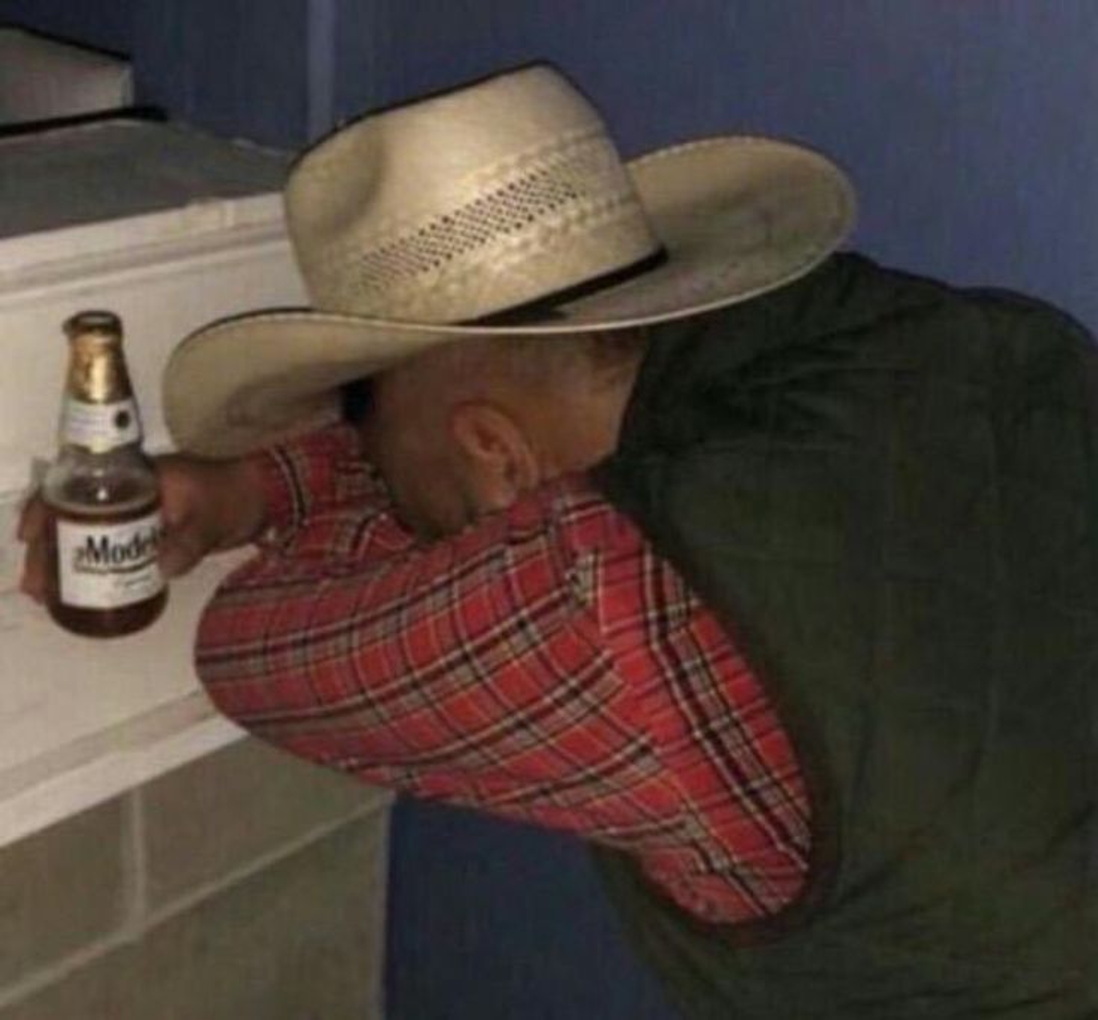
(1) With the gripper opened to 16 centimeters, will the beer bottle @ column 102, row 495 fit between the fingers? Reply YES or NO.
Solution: YES
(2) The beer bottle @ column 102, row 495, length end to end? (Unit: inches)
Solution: approximately 7.6 inches
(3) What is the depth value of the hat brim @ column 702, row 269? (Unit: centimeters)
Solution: approximately 182.8 centimeters
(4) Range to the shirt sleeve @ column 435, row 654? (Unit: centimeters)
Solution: approximately 171.7 centimeters
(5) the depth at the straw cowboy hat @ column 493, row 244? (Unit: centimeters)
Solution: approximately 176.5 centimeters
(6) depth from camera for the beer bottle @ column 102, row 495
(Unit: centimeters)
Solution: approximately 192.1 centimeters
